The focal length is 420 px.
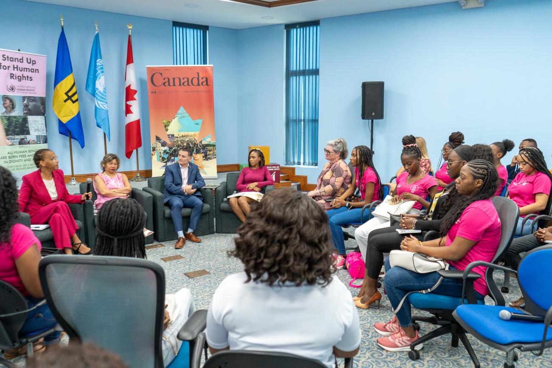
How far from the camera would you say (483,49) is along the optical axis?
6.60m

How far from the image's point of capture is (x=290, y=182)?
25.7ft

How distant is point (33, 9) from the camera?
265 inches

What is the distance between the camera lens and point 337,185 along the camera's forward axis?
488 centimetres

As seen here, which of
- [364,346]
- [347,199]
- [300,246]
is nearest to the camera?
[300,246]

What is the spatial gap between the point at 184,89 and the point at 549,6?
5.95m

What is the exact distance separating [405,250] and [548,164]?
466 centimetres

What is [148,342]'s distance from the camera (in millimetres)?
1559

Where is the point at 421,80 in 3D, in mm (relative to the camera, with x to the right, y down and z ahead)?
(2486, -1768, 7133)

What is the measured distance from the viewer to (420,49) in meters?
7.09

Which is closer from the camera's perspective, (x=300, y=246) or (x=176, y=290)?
(x=300, y=246)

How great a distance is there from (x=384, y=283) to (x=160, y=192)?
3652mm

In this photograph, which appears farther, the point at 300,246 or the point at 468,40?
the point at 468,40

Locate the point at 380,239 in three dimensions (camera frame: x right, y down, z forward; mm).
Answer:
(838, 440, 3340)

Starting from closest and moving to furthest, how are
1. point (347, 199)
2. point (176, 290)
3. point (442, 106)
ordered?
point (176, 290) < point (347, 199) < point (442, 106)

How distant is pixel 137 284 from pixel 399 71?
6.81 meters

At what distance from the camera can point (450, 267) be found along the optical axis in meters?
2.72

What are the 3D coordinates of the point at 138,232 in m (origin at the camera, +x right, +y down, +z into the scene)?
(-0.61, 0.21, 1.85)

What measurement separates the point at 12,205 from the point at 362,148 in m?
3.52

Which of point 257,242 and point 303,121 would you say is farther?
point 303,121

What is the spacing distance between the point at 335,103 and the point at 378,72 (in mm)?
976

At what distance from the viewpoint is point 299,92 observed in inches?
333

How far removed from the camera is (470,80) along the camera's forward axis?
6.75 m
